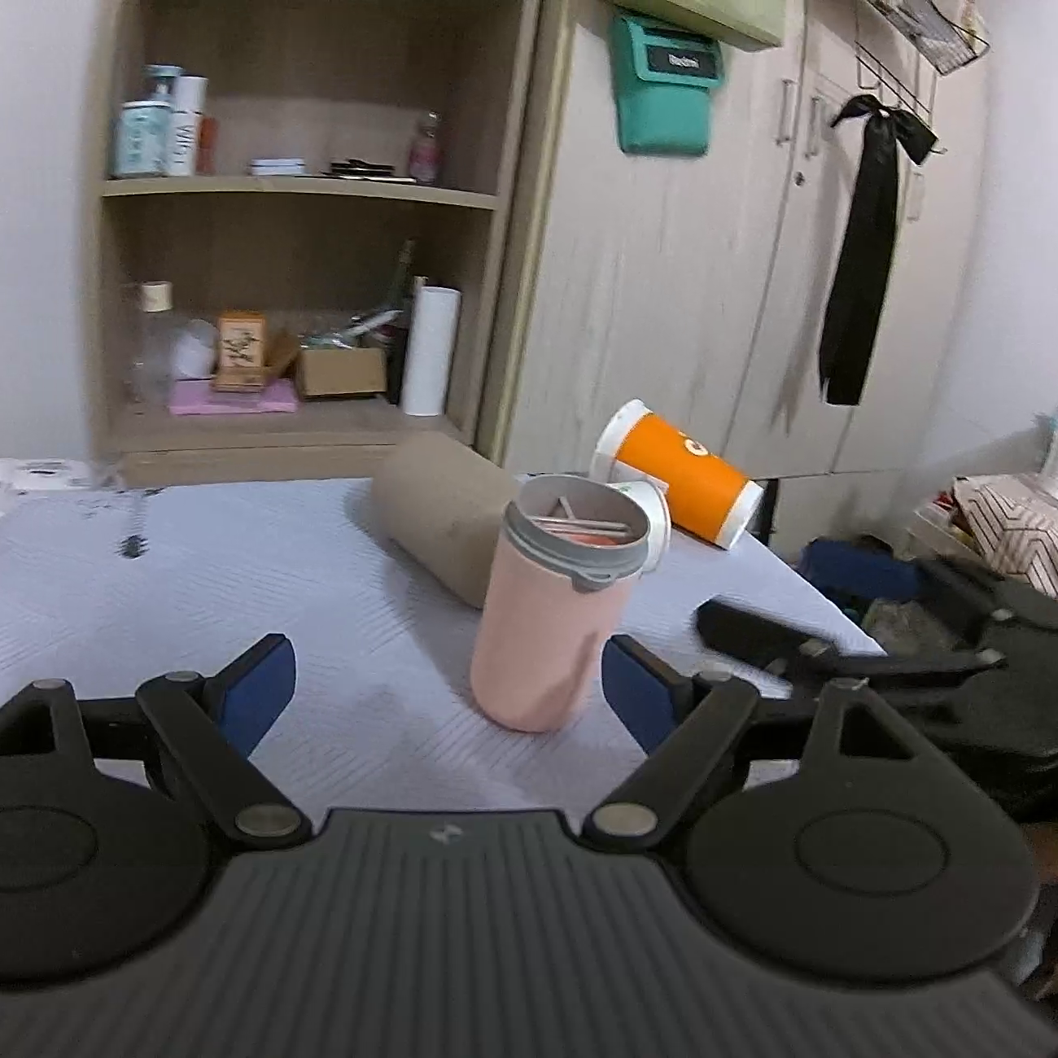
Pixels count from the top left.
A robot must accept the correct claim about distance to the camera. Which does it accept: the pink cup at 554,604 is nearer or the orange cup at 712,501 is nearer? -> the pink cup is nearer
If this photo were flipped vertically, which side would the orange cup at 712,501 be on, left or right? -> right
